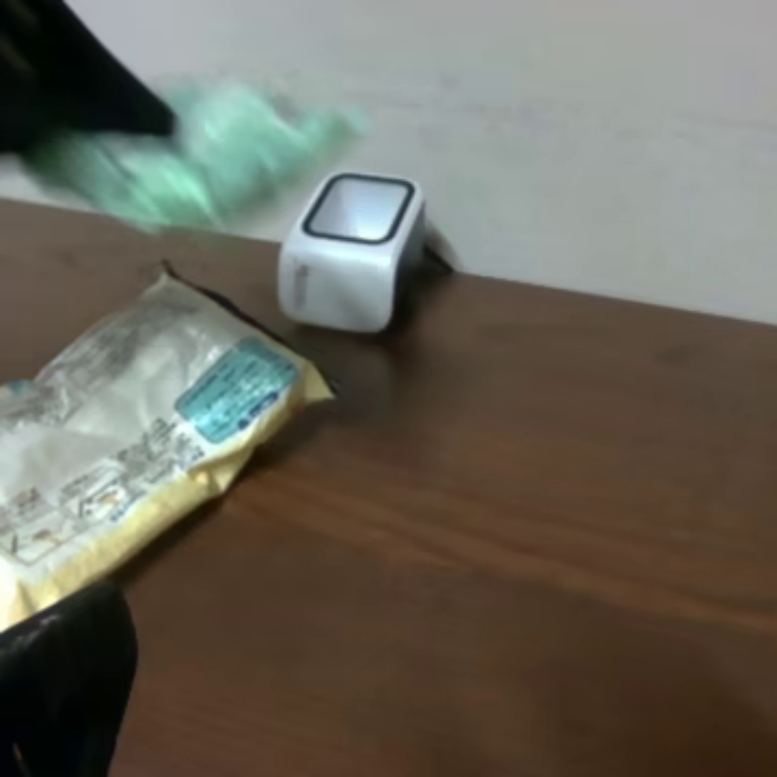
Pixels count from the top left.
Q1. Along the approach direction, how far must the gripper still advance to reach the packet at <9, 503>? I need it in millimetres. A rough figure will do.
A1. 165 mm

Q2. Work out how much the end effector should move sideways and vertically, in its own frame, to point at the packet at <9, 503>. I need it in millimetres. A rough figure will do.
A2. 191 mm left, then 91 mm down

